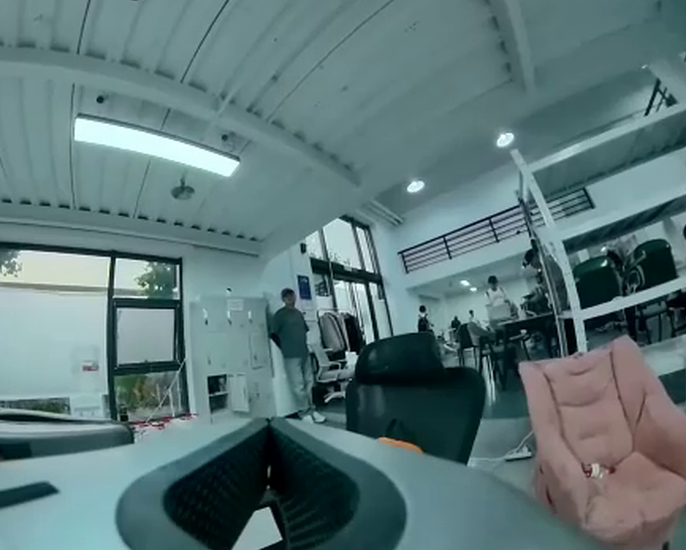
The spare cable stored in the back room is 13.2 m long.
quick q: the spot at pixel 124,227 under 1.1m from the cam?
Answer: no
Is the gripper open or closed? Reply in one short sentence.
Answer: The gripper looks closed, with its fingers meeting at the tips.
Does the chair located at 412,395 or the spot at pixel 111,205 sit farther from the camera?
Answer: The more distant is the spot at pixel 111,205.
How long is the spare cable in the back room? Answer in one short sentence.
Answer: The spare cable is 13.2 m long.
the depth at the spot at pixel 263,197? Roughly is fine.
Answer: Depth: 2.7m.
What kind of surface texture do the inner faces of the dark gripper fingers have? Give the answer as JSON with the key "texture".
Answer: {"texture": "bumpy, grid-like"}
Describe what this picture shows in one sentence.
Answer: A tilted, wide-angle view of a large indoor workspace with a black chair and a pink padded chair near the front, someone standing by pale lockers, and more people and furniture in the background.
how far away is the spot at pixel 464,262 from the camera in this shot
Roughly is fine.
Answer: 5.4m or so.
